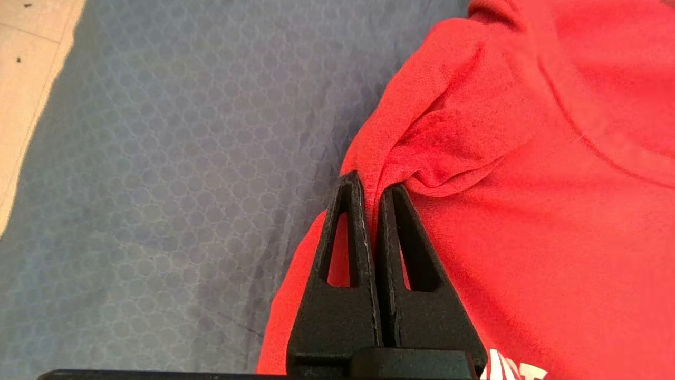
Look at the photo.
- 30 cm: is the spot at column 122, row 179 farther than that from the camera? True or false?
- False.
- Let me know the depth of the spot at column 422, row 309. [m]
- 0.078 m.
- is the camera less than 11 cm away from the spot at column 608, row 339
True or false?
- False.
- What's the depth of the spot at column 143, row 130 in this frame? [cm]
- 14.6 cm.
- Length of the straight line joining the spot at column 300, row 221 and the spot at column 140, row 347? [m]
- 0.083 m.
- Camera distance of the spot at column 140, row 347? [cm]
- 14.0 cm.
